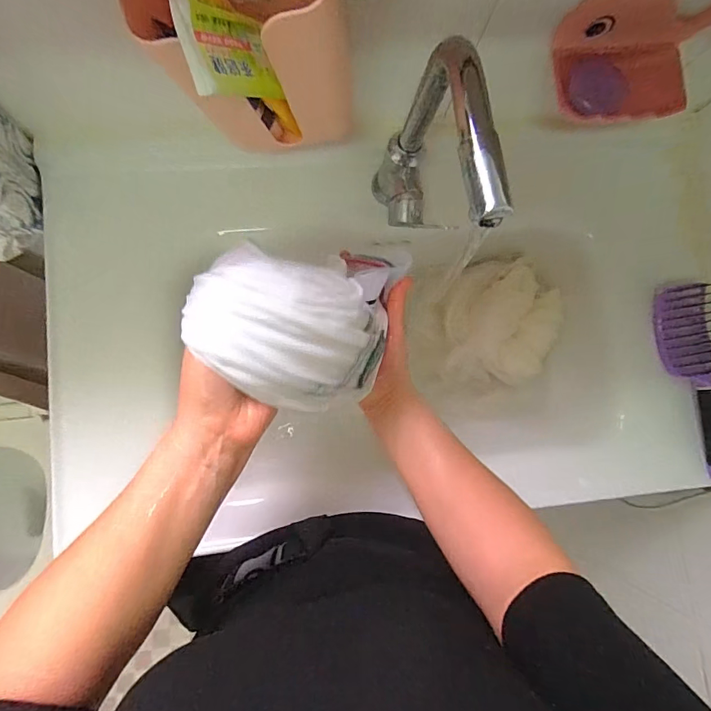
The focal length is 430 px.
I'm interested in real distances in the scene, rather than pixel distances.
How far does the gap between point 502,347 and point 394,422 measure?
228mm

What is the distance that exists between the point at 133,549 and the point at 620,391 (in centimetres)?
56.6

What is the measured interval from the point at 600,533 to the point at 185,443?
2.717 feet

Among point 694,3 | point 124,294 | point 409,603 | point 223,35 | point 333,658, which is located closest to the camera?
point 223,35

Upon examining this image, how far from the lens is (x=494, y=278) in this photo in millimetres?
588

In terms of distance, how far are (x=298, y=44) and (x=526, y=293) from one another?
38.7cm

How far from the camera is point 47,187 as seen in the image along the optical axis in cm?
49.5

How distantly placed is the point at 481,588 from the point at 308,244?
45.4 cm

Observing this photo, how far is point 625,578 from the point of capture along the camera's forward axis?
768 mm

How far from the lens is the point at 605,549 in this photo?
2.642ft

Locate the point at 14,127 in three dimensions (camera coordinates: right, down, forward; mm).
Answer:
(-359, -240, 455)

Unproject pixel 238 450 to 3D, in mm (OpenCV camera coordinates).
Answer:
(-83, 68, 306)

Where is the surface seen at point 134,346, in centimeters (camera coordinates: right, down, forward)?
(-27.1, -1.1, 53.2)

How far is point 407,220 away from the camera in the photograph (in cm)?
48.2

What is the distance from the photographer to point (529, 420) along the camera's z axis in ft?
1.971

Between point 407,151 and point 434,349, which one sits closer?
point 407,151

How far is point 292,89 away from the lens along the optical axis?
376 millimetres

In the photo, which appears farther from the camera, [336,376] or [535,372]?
[535,372]

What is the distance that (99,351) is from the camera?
1.665ft

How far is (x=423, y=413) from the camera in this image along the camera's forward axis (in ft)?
1.357

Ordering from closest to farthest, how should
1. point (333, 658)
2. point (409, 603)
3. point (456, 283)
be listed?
point (333, 658), point (409, 603), point (456, 283)

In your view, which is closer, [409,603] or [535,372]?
[409,603]

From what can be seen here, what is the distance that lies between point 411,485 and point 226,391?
20.2 centimetres
